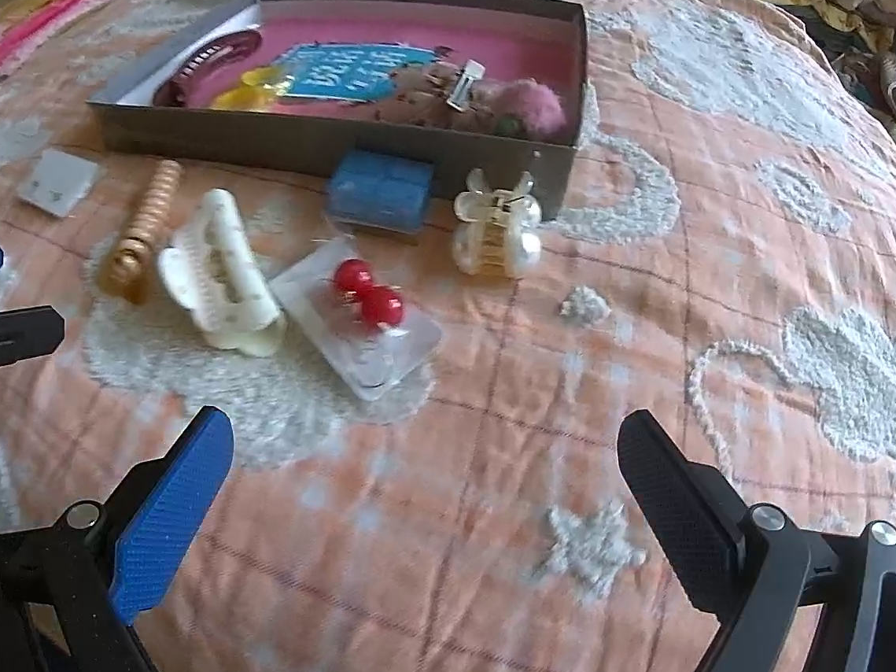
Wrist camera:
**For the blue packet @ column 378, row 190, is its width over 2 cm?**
yes

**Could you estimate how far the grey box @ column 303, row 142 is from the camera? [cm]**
roughly 22.2 cm

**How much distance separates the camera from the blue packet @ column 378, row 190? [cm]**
roughly 20.2 cm

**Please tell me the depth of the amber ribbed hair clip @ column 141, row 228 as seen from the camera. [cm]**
roughly 20.1 cm

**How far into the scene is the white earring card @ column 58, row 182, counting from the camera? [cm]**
roughly 23.4 cm

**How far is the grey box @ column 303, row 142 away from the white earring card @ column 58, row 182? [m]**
roughly 0.171 m

